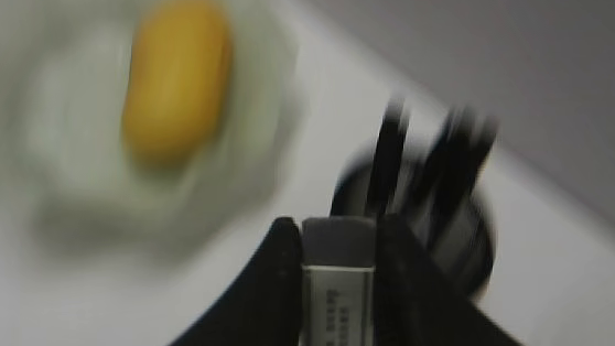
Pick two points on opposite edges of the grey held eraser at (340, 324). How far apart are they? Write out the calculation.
Real span ~ 1.3 cm
Endpoints: (303, 323), (371, 325)
Span in the image = sqrt((371 - 303)**2 + (325 - 323)**2) = 68 px
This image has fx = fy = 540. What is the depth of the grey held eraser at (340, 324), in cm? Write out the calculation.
Distance = focal length * real span / span in the image = 540 * 1.3 / 68 = 10.3 cm
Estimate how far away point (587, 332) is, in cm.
35.3
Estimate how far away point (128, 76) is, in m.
0.40
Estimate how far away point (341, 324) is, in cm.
10.3
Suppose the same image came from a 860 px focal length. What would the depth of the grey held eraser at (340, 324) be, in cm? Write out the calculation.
Distance = focal length * real span / span in the image = 860 * 1.3 / 68 = 16.4 cm
